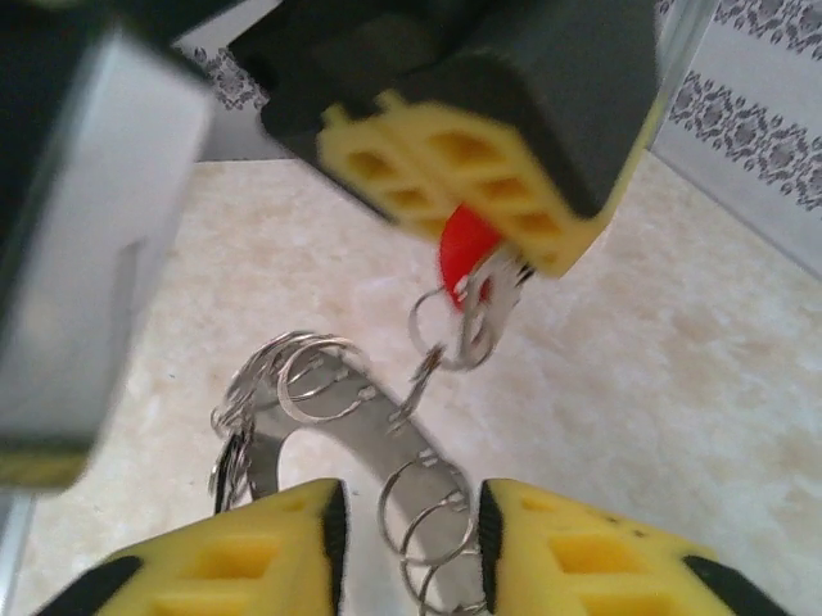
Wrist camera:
Q: Quick one: fingertip distance to the red-tagged key at pixel (495, 289)? A rough figure will do.
A: 43mm
